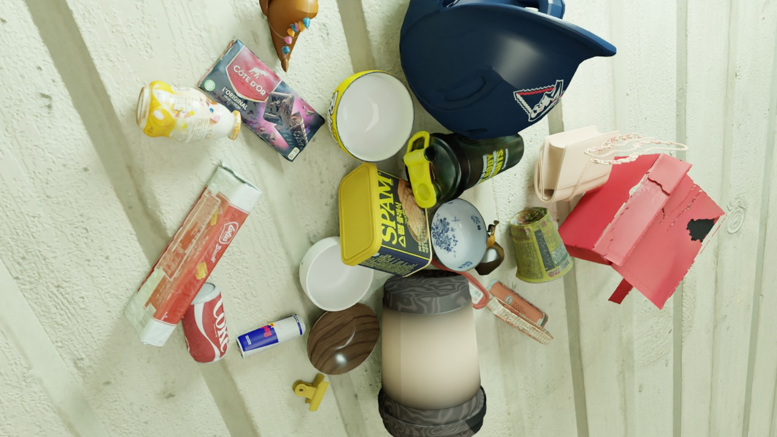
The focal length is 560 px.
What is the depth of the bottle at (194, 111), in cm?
63.3
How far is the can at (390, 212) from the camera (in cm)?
76.8
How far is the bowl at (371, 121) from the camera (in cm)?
73.9
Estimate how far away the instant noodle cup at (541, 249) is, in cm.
96.4
